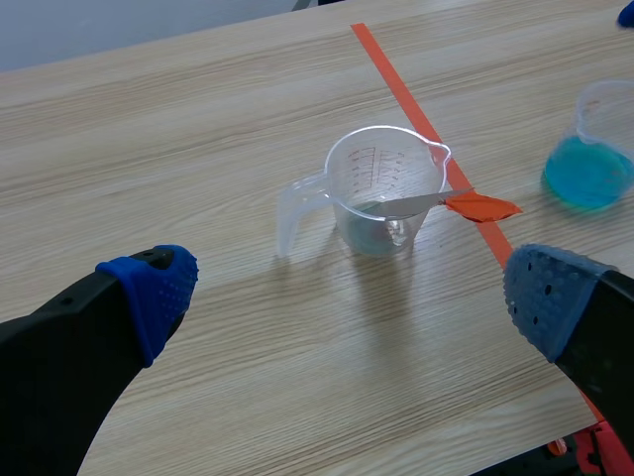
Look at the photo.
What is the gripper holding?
The gripper isn't holding anything.

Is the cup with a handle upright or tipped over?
Upright

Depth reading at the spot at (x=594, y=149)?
0.328 m

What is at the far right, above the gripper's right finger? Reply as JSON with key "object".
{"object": "clear cup of blue liquid"}

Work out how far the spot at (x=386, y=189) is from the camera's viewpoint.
0.371 m

